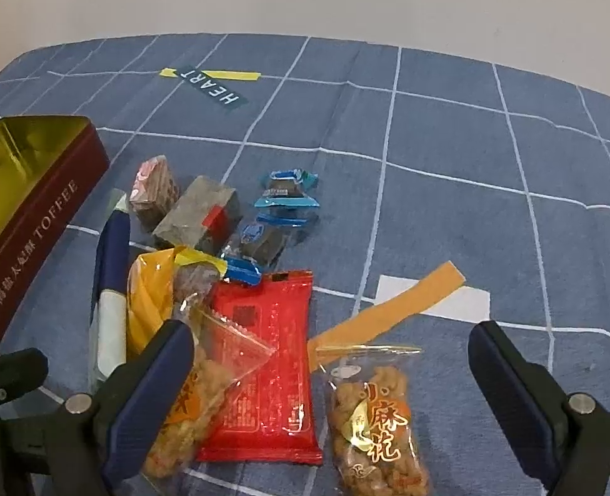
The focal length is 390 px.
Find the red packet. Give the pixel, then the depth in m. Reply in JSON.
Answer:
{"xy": [268, 371], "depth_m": 0.193}

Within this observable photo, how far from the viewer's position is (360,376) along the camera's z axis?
0.200m

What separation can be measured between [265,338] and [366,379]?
58 mm

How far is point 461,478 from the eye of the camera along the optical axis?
0.161 m

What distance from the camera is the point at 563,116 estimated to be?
347mm

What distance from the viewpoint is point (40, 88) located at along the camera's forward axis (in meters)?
0.448

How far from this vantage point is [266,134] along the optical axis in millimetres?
335

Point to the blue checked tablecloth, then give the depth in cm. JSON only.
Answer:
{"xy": [555, 221], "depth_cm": 25.8}

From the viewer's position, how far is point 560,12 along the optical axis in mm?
330

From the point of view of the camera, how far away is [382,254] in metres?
0.251

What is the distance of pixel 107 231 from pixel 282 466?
6.46 inches

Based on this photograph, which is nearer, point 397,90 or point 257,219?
point 257,219

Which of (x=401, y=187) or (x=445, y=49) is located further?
(x=445, y=49)

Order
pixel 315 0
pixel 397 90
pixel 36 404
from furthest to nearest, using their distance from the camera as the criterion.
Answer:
pixel 315 0
pixel 397 90
pixel 36 404

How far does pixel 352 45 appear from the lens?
17.66 inches

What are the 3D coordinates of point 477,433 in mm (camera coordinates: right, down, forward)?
(90, 102, 175)

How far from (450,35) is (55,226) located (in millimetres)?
489

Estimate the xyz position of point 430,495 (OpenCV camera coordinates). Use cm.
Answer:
(6.1, 12.7, 15.8)

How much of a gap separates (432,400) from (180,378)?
0.478 ft
